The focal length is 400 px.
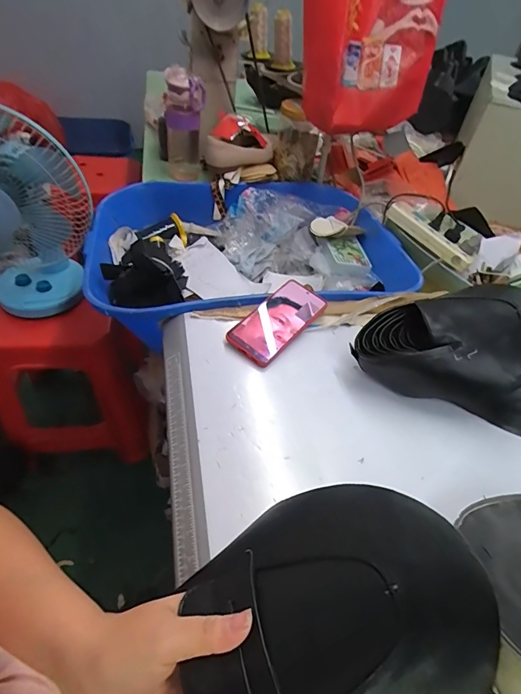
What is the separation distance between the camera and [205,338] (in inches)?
23.89

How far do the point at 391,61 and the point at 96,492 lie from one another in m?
1.27

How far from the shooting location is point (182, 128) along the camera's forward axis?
95.0 cm

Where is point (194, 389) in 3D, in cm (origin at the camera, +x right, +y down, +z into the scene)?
(-8.8, 5.6, 53.5)

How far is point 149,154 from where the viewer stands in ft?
3.51

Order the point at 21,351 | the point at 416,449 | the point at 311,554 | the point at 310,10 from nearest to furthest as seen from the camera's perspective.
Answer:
the point at 311,554, the point at 416,449, the point at 310,10, the point at 21,351

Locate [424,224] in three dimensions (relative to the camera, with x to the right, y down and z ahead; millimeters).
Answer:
(355, -265, 877)

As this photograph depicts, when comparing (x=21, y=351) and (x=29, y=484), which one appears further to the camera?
(x=29, y=484)

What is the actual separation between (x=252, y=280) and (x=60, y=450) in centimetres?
75.7

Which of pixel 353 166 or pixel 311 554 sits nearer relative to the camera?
pixel 311 554

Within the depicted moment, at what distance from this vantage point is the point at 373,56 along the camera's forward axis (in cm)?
81.3

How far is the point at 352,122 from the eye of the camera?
2.770 ft

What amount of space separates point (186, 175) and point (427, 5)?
61.8 centimetres

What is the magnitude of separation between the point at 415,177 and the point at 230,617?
1.10 metres

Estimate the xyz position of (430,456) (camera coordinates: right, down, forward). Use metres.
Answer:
(0.212, 0.137, 0.505)

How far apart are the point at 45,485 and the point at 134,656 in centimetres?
106.8

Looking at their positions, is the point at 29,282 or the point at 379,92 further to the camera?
the point at 29,282

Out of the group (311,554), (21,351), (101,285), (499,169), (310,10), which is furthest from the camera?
(499,169)

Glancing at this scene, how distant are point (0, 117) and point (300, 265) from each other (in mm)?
617

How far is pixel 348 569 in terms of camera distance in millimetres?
243

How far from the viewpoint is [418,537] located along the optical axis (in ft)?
0.79

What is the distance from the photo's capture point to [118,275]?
710mm

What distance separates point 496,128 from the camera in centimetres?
99.4
